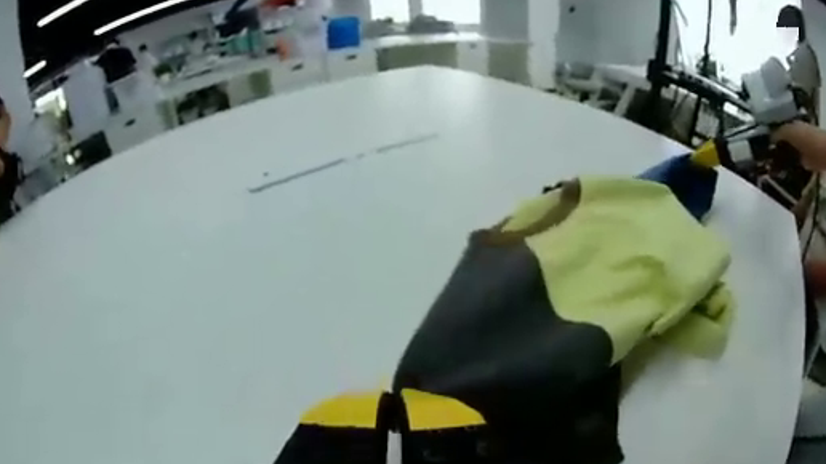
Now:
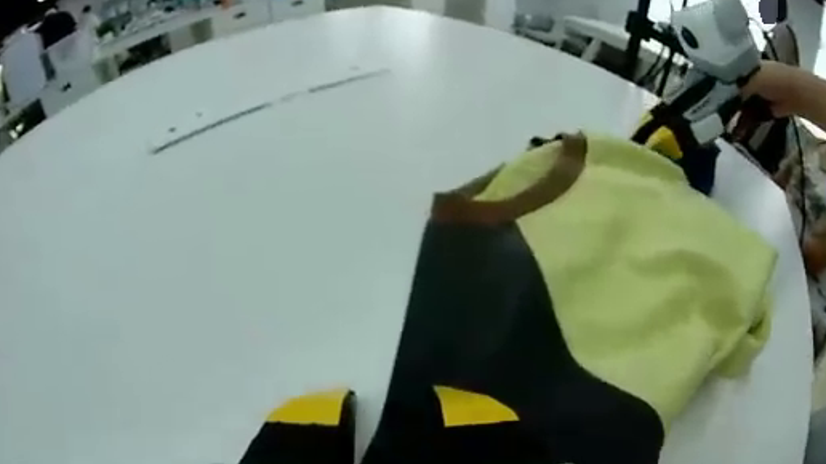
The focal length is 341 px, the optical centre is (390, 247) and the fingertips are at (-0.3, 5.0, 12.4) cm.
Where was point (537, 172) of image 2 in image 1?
[543, 209]
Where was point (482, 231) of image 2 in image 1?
[498, 249]
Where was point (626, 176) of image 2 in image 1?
[612, 206]
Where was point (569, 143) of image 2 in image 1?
[566, 188]
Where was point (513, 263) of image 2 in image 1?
[523, 273]
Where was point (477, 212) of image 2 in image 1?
[497, 238]
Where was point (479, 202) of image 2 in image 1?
[503, 232]
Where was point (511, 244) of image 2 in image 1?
[520, 255]
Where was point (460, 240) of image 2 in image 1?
[481, 259]
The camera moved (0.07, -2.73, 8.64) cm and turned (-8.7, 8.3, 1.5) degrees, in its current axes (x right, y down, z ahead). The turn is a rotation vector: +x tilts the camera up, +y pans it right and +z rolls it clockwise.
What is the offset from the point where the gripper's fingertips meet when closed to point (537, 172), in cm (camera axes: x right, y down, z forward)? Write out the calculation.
Match in image 1: (543, 209)
Lens distortion: too large to triangulate
Estimated depth ≈ 19.8 cm
Right of the camera ≈ 9.3 cm
Down from the camera ≈ -4.8 cm
From the fingertips = (right, down, depth) − fingertips = (9.3, -4.8, 19.8) − (-0.3, 5.0, 12.4) = (9.6, -9.8, 7.4) cm
Between the fingers? no
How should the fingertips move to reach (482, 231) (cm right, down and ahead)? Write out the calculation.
Match in image 1: (498, 249)
Lens distortion: too large to triangulate
Estimated depth ≈ 17.7 cm
Right of the camera = (x − centre x) × depth / focal length = (482 − 390) × 17.7 / 341 = 4.8 cm
Down from the camera = (y − centre y) × depth / focal length = (231 − 247) × 17.7 / 341 = -0.8 cm
From the fingertips = (right, down, depth) − fingertips = (4.8, -0.8, 17.7) − (-0.3, 5.0, 12.4) = (5.1, -5.8, 5.3) cm
Between the fingers? no
